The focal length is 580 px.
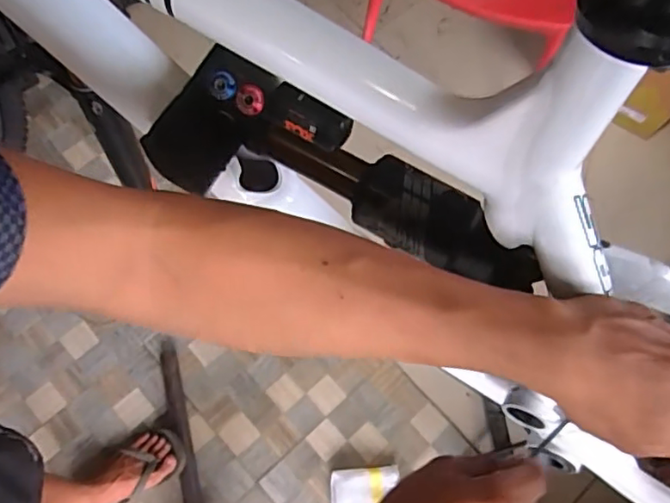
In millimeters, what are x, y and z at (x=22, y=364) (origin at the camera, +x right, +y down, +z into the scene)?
(-686, 248, 1277)

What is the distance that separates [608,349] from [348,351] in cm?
14.2

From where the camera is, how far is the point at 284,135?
423 mm

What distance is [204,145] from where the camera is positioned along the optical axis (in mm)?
438

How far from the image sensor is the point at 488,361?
1.035ft

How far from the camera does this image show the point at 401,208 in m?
0.39

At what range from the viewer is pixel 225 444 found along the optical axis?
1243 mm

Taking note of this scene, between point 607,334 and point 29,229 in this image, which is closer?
point 29,229

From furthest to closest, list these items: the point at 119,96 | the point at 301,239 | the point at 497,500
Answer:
1. the point at 119,96
2. the point at 497,500
3. the point at 301,239

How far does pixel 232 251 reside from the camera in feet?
0.97

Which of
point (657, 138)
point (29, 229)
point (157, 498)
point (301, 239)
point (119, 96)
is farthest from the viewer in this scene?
point (657, 138)

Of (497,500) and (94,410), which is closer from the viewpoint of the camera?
(497,500)

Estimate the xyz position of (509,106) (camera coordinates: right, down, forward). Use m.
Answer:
(0.084, -0.070, 0.280)

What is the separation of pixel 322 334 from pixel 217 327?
0.185ft

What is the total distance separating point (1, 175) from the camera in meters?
0.25

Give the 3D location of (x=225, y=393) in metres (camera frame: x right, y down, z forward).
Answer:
(-0.240, 0.310, 1.274)

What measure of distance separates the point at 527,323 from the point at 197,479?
41.33 inches

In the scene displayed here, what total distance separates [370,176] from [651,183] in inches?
58.13

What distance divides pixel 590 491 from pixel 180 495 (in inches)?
33.71

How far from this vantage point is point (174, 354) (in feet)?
4.24

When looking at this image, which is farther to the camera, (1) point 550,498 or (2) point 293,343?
(1) point 550,498

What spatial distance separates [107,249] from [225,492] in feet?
3.57

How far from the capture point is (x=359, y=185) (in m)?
0.41
